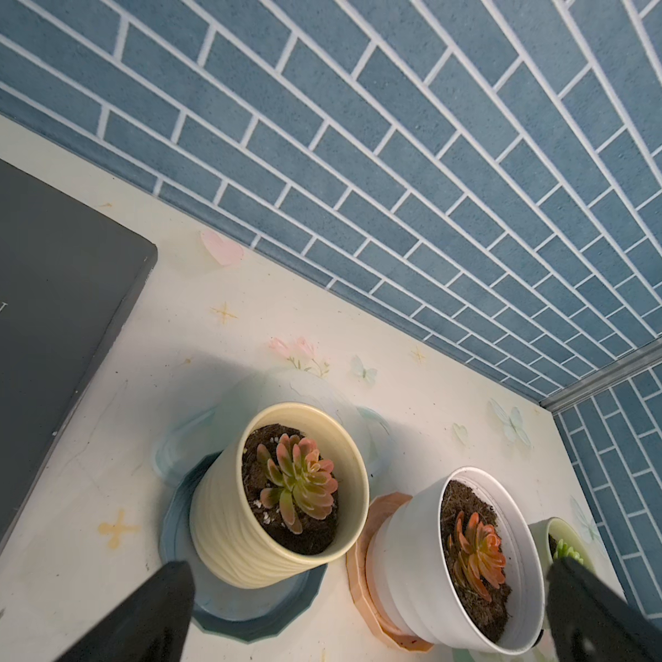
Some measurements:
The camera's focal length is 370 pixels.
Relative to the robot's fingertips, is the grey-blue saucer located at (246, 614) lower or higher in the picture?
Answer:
Lower.
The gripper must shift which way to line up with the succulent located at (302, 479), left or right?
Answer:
left
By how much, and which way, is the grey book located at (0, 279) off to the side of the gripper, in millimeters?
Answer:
left: 258
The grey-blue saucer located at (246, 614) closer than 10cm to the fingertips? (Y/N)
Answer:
N.
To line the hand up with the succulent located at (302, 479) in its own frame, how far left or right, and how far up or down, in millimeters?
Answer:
left: 48 / down: 102
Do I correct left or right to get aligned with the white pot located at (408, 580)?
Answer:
right
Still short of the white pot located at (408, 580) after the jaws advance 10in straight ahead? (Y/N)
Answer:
N.
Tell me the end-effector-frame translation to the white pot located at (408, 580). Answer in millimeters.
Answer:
right: 29 / down: 195 / forward: 121
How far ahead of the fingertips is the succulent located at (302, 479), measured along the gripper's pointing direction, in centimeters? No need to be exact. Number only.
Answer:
13
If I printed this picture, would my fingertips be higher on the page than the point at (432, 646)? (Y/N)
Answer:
Y.
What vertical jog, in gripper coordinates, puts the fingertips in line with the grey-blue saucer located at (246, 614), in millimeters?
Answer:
down: 202
